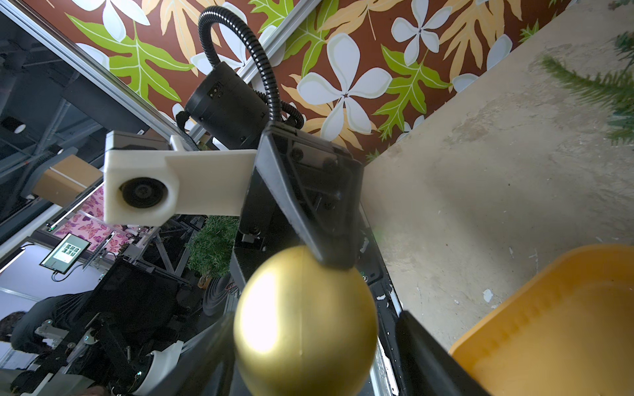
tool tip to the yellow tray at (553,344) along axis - 10 centimeters
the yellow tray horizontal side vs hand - right
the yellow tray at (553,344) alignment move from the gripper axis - right: 27 centimeters, down: 17 centimeters
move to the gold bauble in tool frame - left: 0 centimeters, up: 2 centimeters, back: 1 centimeter
